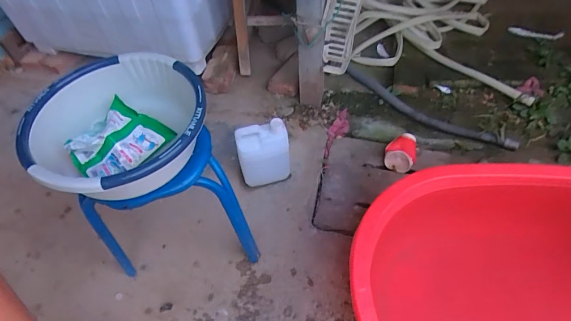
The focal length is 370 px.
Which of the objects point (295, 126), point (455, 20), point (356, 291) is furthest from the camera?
point (455, 20)

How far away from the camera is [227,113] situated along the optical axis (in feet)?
4.710

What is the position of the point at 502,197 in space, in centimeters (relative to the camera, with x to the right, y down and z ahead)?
(53.9, 9.2, 95.0)

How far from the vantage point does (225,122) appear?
1.394 metres

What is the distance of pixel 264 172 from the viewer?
1157mm

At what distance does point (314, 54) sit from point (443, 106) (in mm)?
526

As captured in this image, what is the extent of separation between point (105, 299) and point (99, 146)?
547mm

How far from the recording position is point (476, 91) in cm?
138.6

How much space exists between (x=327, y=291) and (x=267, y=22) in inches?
34.78

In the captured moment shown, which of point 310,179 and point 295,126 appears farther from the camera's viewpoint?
point 295,126

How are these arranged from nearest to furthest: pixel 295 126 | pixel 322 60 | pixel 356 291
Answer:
pixel 356 291, pixel 322 60, pixel 295 126

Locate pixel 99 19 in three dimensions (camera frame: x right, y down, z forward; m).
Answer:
(-0.724, -0.549, 1.381)

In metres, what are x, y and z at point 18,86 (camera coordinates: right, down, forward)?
(-1.256, -0.347, 1.651)

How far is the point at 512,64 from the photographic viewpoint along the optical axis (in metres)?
1.507

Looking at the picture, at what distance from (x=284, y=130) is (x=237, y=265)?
1.339 ft

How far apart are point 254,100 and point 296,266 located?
2.209ft

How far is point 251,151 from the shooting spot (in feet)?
3.549

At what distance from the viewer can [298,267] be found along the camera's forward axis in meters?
1.056

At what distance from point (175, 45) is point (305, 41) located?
0.555 meters

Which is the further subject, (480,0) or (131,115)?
(480,0)

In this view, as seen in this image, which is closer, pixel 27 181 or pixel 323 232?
pixel 323 232

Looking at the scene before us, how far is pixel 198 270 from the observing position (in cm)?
105.9

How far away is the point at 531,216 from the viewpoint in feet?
3.083
